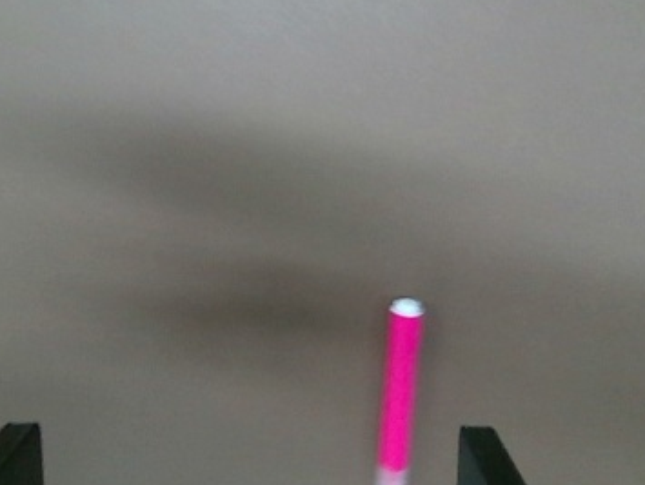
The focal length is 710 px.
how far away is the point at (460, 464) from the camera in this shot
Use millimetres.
152
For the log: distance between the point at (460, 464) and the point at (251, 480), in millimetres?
276
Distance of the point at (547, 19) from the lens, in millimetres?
343
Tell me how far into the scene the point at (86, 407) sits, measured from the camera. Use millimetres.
382
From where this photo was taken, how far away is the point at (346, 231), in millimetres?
366
